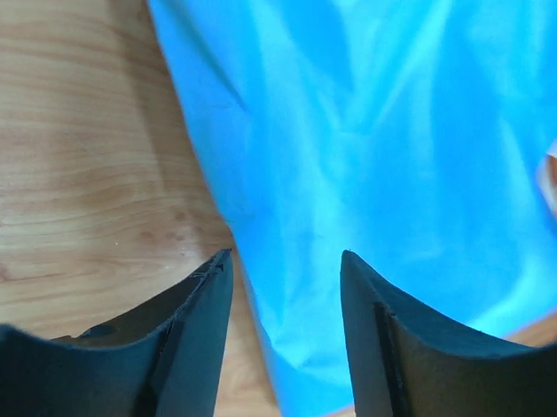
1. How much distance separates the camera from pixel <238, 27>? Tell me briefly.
Measured from the camera, pixel <238, 27> is 13.8 centimetres away.
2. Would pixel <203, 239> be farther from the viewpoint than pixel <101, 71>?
Yes
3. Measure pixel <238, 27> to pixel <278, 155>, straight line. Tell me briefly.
The 3D distance between pixel <238, 27> and pixel <278, 155> comes to 5.1 centimetres.
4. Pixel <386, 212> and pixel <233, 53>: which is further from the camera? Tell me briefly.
Checking pixel <386, 212> against pixel <233, 53>, the farther from the camera turns out to be pixel <386, 212>.
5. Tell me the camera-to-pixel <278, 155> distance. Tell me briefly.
In this image, the depth of pixel <278, 155> is roughly 16.1 centimetres.
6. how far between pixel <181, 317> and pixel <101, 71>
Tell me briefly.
The 3D distance between pixel <181, 317> and pixel <101, 71> comes to 12.9 centimetres.
